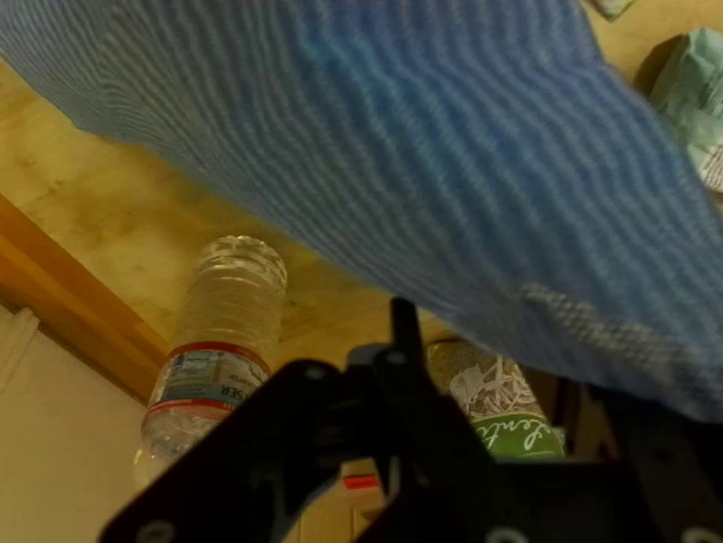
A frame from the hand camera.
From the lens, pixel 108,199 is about 34 centimetres away.
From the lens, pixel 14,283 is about 163 centimetres away.
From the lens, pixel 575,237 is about 10 centimetres away.
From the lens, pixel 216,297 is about 32 centimetres away.
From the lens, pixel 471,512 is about 7 centimetres away.
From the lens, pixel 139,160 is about 33 centimetres away.
